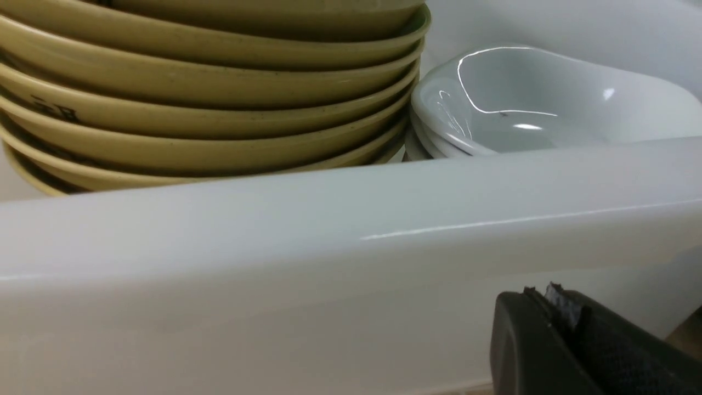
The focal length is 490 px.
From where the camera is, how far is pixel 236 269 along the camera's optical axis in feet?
0.326

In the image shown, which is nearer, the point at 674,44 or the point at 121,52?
the point at 121,52

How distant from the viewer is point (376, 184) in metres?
0.115

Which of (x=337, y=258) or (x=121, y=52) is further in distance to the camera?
(x=121, y=52)

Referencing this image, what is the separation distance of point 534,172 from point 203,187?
0.079 meters

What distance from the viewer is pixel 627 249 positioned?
0.385 feet

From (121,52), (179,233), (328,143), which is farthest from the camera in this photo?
(328,143)

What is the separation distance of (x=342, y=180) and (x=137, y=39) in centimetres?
8.7

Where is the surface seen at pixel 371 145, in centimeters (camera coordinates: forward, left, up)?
(21.3, -0.8, 2.5)

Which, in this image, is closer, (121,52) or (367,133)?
(121,52)

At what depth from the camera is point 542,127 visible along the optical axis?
0.852 ft

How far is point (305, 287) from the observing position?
106 millimetres

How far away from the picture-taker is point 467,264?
4.34 inches

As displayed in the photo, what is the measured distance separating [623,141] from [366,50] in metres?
0.143

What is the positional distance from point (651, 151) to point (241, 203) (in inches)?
4.19

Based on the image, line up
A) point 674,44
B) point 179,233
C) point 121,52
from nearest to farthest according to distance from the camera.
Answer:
point 179,233 → point 121,52 → point 674,44

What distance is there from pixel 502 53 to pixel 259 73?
164mm

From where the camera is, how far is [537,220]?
11.1 centimetres

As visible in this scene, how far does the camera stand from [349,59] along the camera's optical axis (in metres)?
0.182

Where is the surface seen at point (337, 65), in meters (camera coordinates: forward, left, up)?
(0.181, 0.006, 0.051)

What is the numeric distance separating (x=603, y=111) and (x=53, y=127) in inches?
9.82

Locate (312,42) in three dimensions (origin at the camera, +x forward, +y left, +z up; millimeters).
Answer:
(168, 14, 55)

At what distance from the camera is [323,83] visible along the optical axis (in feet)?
0.588
